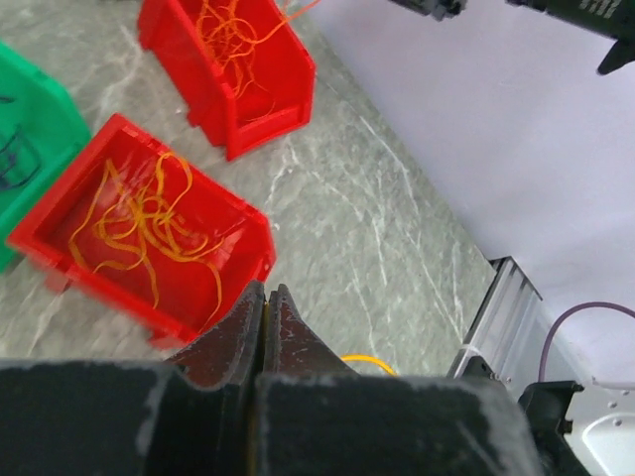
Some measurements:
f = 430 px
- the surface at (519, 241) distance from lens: 66 cm.
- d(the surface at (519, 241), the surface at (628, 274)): 14 cm.
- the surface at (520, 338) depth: 65 cm.
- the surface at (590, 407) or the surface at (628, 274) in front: The surface at (590, 407).
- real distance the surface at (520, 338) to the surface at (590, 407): 26 cm.
